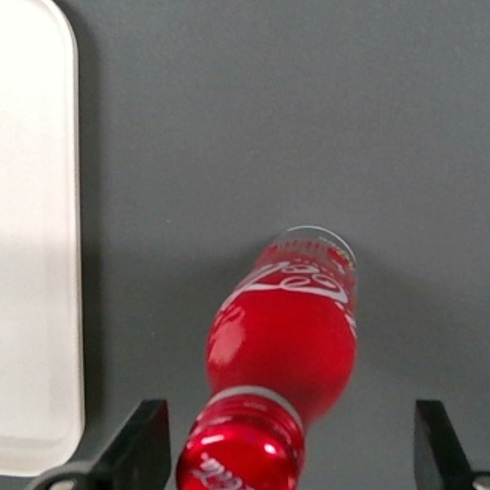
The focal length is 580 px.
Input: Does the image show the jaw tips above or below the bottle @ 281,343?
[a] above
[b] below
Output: [b] below
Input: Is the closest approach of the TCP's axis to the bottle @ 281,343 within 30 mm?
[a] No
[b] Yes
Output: [b] Yes
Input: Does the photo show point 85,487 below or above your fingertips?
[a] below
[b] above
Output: [a] below
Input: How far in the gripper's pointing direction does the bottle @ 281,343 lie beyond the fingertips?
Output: 23 mm
